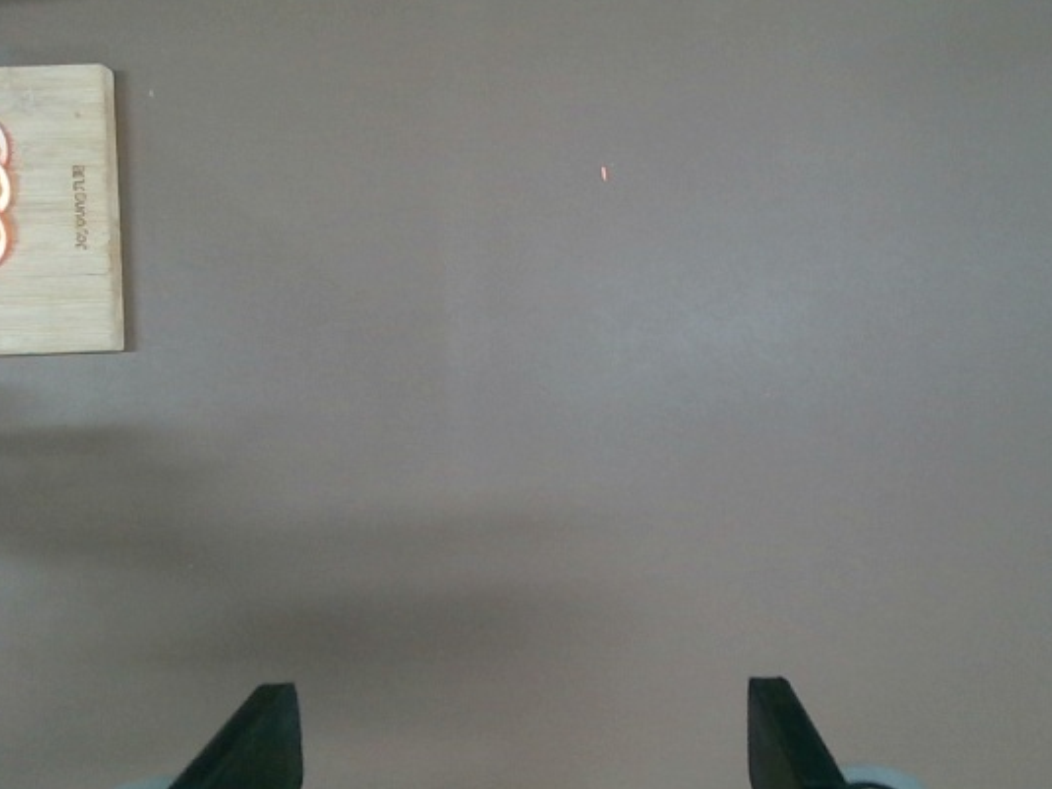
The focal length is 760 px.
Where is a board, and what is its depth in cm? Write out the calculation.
Pixel: (30, 225)
Edge pixels: (25, 67), (33, 352)
Size in pixels = √((33 - 25)² + (352 - 67)²) = 285 px
Physical size ≈ 23.6 cm
Distance = focal length · physical size / size in pixels = 760 · 23.6 / 285 = 62.9 cm
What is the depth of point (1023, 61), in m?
0.620
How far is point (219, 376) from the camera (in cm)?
64.5
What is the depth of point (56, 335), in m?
0.638
